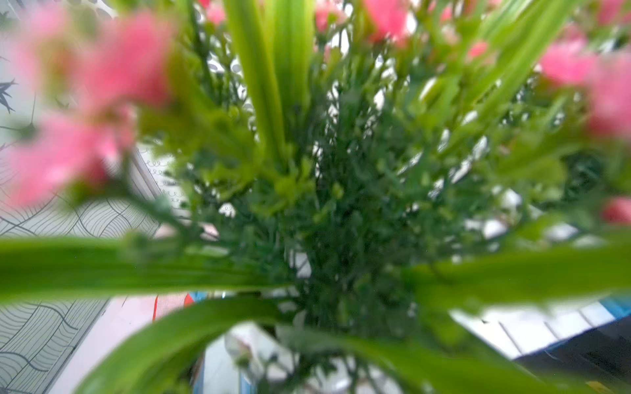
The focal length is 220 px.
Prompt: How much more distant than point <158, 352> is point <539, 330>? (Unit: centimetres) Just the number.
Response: 7.8

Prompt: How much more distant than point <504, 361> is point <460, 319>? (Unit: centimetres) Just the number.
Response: 8.3

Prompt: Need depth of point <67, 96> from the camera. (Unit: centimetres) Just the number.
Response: 6.1

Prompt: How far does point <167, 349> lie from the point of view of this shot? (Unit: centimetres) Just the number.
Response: 7.1

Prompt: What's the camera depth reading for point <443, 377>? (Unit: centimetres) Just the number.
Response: 6.1

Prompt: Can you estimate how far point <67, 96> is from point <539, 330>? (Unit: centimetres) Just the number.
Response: 26.0

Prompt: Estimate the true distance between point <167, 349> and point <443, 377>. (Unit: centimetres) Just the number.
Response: 8.4

